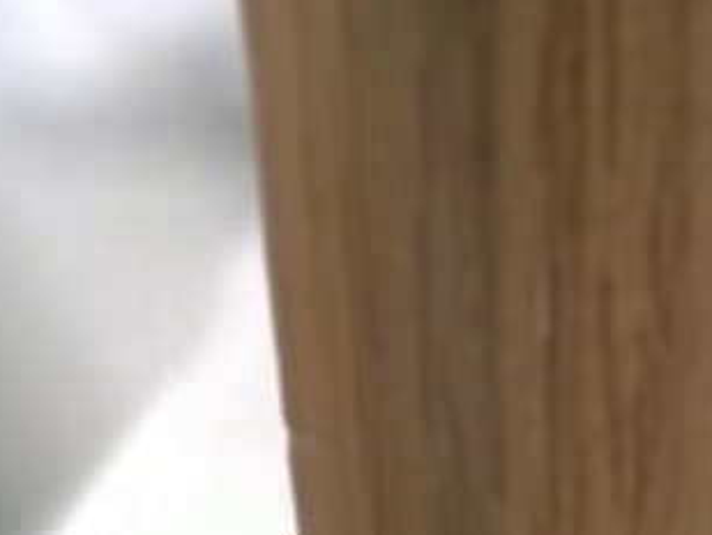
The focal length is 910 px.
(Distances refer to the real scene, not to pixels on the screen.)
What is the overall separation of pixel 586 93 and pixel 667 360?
0.58 inches

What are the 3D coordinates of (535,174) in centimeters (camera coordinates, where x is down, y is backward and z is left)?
(-0.5, -4.6, -0.9)

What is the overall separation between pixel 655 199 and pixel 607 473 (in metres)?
0.015

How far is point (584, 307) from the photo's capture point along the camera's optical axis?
4.7 centimetres

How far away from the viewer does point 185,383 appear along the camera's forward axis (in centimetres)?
26.2

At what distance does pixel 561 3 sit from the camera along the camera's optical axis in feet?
0.145

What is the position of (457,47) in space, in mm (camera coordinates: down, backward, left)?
(-11, -45, -5)

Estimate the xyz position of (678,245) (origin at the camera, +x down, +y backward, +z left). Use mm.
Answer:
(-1, -46, -17)

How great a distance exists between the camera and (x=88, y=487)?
0.219m

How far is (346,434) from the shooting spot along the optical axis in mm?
52

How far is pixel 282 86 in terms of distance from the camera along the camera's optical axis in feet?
0.161

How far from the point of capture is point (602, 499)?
49 mm

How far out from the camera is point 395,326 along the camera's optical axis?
1.95 inches

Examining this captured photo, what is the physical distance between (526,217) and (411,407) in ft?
0.041

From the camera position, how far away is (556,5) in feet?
0.145
